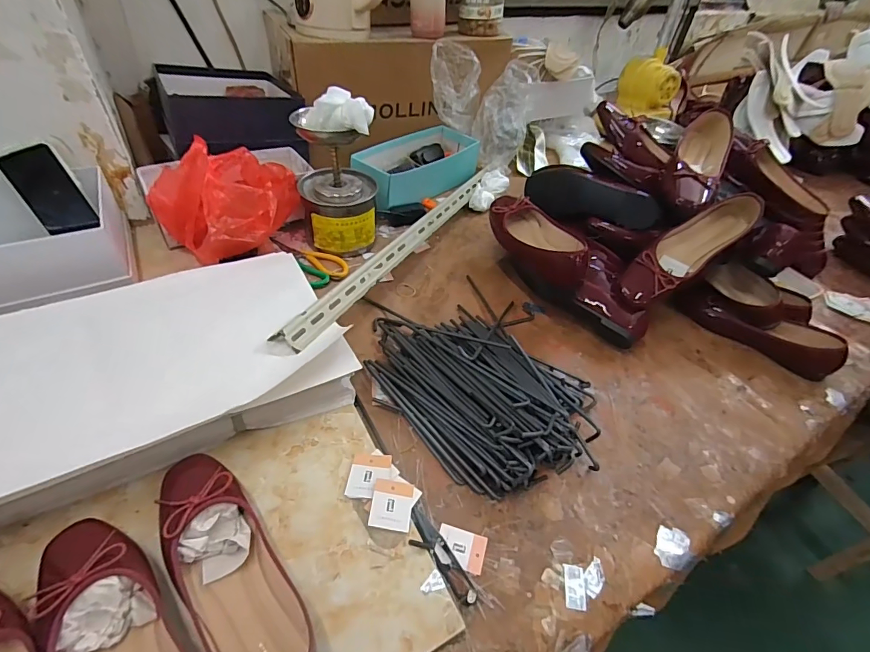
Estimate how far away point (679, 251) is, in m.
0.665
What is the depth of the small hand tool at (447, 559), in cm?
44.6
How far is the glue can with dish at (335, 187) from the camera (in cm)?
74.6
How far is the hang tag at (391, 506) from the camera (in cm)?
47.4
